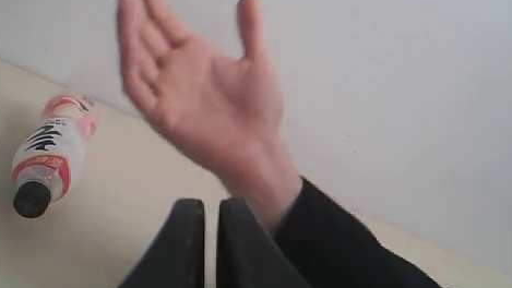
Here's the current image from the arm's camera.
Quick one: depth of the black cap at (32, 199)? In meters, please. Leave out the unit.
0.486
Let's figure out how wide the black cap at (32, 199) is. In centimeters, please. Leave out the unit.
3.0
